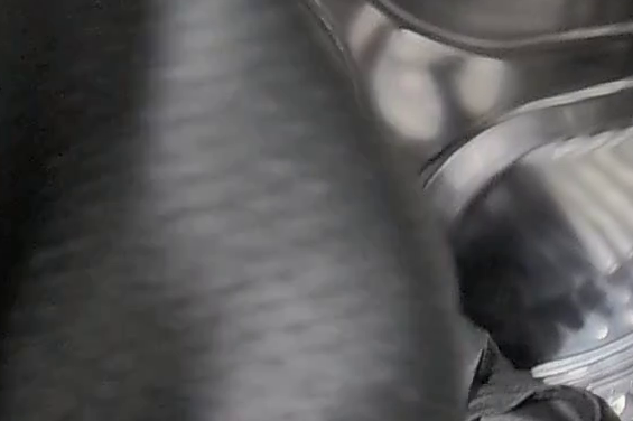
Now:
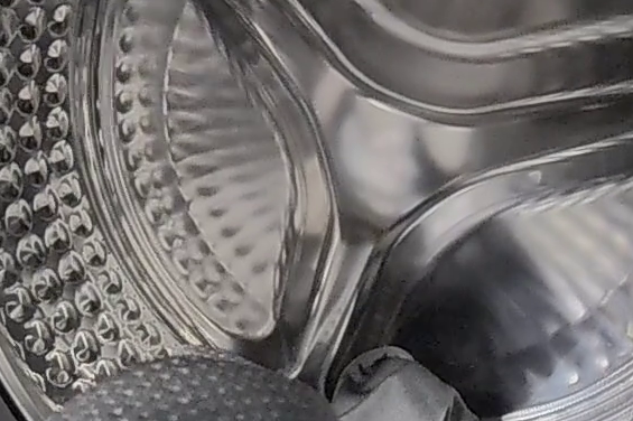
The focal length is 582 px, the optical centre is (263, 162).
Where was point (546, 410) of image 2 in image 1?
[576, 363]
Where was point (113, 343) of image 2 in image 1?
hidden
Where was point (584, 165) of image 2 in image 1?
[617, 103]
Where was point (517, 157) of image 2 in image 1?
[549, 92]
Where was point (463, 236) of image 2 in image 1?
[492, 181]
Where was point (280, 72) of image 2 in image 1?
[315, 12]
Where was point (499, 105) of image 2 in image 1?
[531, 40]
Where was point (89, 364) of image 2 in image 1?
hidden
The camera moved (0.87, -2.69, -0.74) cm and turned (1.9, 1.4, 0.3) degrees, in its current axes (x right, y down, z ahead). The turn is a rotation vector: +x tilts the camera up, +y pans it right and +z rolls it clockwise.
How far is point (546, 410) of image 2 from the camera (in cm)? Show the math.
Match in image 1: (576, 363)
Lens distortion: too large to triangulate
Depth by eye: about 39.4 cm
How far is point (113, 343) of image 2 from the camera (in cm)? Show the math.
Match in image 1: hidden, so can't triangulate
Depth by eye: about 42.4 cm
